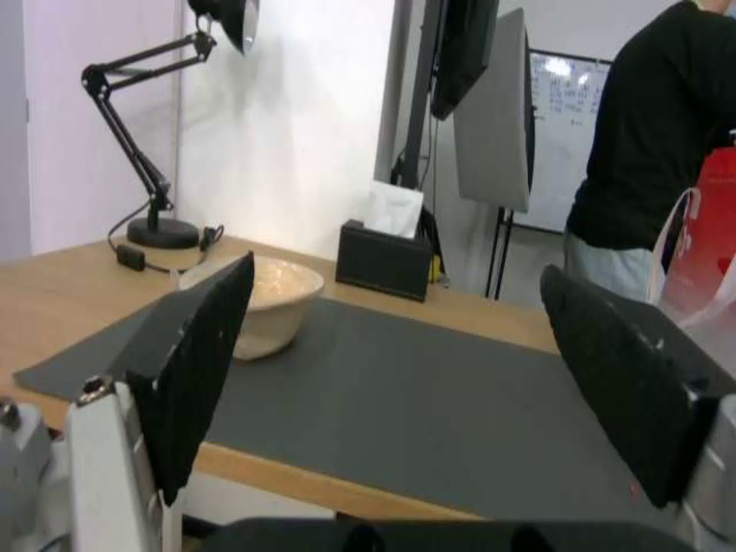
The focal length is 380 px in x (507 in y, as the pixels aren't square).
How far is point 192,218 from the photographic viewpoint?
1016 mm

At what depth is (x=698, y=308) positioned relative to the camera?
1.433 feet

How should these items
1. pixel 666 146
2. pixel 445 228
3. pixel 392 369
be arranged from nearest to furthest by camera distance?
pixel 392 369 → pixel 666 146 → pixel 445 228

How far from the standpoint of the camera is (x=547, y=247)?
2.883 m

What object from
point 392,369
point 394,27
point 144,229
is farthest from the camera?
point 394,27

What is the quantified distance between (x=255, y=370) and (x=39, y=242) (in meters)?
0.986

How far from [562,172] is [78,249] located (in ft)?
9.318

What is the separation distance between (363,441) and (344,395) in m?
0.070

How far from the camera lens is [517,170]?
183.7cm

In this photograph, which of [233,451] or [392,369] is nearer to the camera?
[233,451]

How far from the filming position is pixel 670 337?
86 millimetres

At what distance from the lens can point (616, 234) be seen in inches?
48.70

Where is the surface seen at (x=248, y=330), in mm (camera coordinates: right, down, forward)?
(-137, 44, 437)

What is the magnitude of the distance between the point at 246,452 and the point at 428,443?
18.7 cm

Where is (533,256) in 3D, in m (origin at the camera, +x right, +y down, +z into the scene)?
(1.325, -0.137, 2.914)

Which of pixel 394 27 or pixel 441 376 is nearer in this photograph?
pixel 441 376

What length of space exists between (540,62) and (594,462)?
8.903 ft

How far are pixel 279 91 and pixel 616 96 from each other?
1.118m

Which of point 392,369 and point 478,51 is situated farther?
point 478,51

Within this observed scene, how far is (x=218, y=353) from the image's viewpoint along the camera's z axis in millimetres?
105

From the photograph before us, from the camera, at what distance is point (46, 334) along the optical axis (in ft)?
1.437

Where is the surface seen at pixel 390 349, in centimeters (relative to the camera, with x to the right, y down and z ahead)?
(3.9, 8.1, 57.4)

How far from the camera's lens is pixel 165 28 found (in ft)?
3.002
